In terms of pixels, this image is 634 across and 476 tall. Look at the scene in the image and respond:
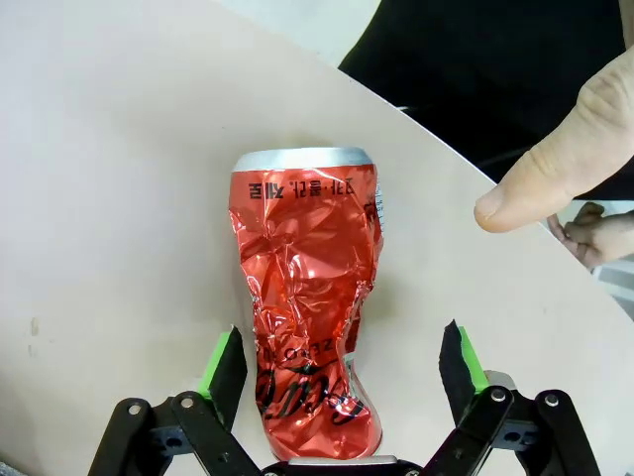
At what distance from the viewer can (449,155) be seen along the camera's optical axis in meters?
0.18

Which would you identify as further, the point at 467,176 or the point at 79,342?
the point at 467,176

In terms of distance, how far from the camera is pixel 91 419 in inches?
5.50

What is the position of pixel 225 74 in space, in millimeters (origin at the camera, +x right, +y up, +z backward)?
(-42, 73, -141)

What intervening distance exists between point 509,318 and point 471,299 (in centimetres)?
4.0

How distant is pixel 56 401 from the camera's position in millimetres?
133

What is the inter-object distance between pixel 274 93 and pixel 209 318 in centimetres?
10.3

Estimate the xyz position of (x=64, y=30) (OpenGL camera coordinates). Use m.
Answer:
(-0.120, 0.099, -0.114)

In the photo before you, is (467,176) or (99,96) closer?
(99,96)

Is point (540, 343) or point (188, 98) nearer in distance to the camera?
point (188, 98)

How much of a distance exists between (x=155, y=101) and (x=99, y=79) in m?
0.03

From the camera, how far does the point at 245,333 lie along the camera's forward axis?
0.516 ft

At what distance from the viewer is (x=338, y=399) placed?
4.91 inches

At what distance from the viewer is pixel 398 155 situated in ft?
0.55

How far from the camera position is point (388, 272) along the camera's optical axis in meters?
0.17

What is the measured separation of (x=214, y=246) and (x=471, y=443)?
12.2 cm

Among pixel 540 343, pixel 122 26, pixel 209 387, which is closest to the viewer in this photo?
pixel 209 387

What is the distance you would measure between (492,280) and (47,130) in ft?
0.81

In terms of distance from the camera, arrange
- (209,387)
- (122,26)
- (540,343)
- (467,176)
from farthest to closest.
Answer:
(540,343), (467,176), (122,26), (209,387)

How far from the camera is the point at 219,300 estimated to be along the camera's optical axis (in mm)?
152

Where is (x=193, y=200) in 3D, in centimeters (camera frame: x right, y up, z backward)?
(-5.4, 1.8, -14.4)

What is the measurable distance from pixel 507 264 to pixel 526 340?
6.3 centimetres

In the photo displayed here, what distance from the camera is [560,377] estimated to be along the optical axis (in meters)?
0.24
